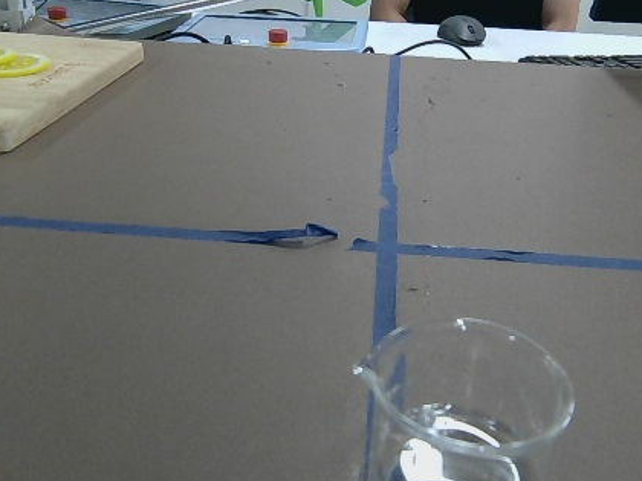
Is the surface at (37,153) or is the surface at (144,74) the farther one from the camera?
the surface at (144,74)
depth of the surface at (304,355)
around 280 mm
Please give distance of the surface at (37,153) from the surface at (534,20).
around 1403 mm
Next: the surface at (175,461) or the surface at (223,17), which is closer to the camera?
the surface at (175,461)
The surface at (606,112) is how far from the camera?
around 566 mm
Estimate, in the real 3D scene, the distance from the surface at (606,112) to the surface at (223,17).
around 787 mm
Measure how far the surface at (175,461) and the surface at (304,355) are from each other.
around 68 mm
